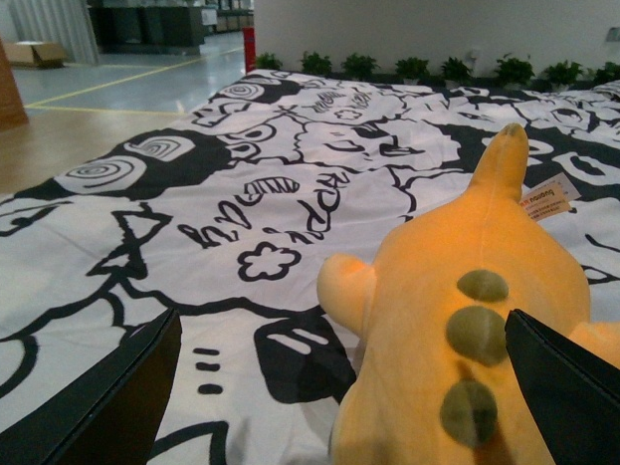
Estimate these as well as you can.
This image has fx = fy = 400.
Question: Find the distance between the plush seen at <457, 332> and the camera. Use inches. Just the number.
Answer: 5.6

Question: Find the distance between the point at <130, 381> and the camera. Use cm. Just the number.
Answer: 7.6

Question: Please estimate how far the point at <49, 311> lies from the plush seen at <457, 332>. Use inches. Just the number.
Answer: 12.4

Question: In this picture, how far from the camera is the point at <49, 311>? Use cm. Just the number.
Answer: 31.5

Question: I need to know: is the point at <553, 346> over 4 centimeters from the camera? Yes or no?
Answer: Yes

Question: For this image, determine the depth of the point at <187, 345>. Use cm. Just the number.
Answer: 29.8

